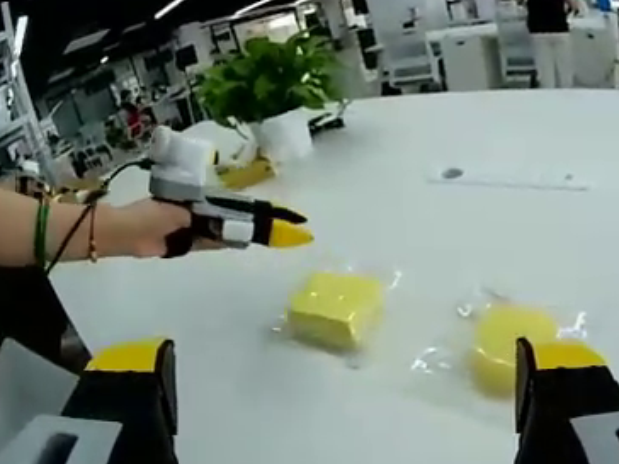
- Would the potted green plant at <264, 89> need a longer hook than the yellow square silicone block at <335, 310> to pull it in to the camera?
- Yes
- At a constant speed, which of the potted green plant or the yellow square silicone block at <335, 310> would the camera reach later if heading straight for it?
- The potted green plant
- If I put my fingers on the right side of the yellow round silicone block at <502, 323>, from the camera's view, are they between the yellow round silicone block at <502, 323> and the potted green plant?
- No
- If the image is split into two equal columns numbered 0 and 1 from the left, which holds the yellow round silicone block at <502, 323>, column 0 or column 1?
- Column 1
